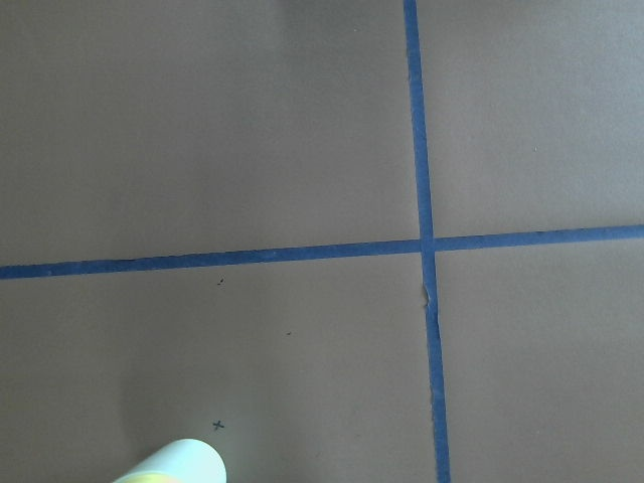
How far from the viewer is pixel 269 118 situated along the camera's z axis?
0.360 meters

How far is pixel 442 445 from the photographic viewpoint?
0.346m

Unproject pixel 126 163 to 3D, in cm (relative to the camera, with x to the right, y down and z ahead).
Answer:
(-15.1, -5.9, 35.6)

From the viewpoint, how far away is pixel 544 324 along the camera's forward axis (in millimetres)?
353

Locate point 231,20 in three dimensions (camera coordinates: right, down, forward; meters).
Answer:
(-0.072, -0.172, 0.364)

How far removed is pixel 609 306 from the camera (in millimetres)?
355

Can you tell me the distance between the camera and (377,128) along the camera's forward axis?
14.20 inches

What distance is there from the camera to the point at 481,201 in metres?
0.358

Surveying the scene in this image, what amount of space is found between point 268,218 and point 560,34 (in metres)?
0.273

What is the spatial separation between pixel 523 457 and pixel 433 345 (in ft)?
0.349

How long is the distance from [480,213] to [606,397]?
0.551ft

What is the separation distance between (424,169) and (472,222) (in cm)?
5.5

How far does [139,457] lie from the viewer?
343mm

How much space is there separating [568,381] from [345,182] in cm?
22.6

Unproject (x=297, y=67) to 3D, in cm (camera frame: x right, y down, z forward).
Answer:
(-2.0, -13.4, 36.3)

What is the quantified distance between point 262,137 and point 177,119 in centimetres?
6.7

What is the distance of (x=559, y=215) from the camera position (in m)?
0.359

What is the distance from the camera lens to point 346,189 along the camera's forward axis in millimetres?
357
